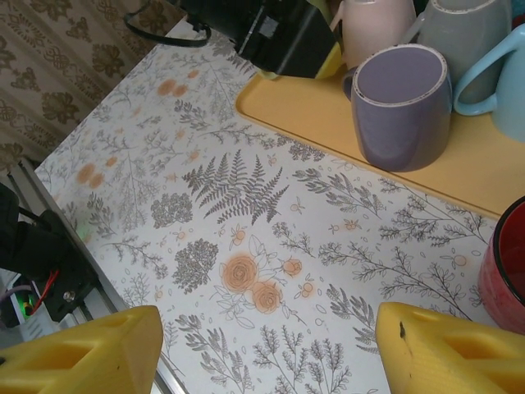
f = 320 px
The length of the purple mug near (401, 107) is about 0.11 m.
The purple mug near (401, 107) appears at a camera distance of 0.25 m.
